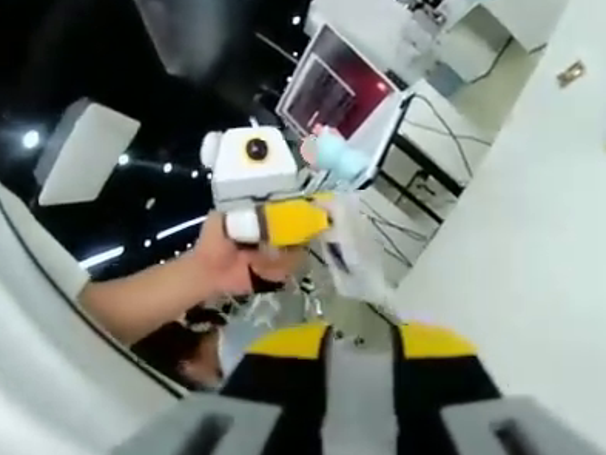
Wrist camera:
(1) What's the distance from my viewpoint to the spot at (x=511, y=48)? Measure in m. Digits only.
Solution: 2.779
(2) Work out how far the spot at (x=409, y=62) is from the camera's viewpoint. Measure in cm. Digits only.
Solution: 384.4
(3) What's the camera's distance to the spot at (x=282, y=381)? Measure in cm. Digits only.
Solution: 8.3
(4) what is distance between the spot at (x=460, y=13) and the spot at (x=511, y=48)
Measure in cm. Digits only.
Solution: 85.5
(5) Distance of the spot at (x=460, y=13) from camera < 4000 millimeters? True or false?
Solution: True
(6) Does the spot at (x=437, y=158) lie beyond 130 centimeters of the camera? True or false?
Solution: True
